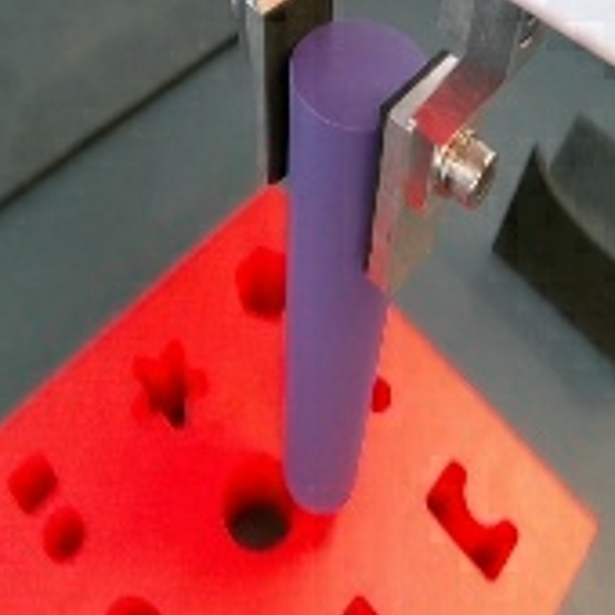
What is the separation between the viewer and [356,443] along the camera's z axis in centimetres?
22.0

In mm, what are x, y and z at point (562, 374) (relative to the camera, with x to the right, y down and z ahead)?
(165, 32, 365)

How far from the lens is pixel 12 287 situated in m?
0.358

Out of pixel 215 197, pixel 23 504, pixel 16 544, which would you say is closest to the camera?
pixel 16 544

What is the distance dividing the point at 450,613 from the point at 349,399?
4.11 inches

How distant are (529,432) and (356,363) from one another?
0.673 feet

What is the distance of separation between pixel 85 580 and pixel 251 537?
0.290 feet

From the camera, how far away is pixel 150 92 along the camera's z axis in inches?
17.09

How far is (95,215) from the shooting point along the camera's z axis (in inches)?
15.27

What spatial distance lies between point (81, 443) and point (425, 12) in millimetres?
411

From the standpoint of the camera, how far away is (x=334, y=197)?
14.2 centimetres

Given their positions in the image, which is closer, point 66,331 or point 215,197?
point 66,331

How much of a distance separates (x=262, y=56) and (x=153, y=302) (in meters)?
0.184

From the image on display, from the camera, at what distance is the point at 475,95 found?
0.394 ft

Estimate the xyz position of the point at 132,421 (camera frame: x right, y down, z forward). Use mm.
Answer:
(-85, 41, 274)

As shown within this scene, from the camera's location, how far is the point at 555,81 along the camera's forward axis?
19.50 inches

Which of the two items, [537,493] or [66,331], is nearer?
[537,493]

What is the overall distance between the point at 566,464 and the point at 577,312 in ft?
0.264

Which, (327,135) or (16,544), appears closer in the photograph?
(327,135)

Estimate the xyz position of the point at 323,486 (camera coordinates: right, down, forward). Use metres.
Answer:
(0.007, 0.055, 0.233)

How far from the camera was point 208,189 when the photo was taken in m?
0.405

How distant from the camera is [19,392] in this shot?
328 mm

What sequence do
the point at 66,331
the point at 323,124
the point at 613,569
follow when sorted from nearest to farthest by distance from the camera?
1. the point at 323,124
2. the point at 613,569
3. the point at 66,331
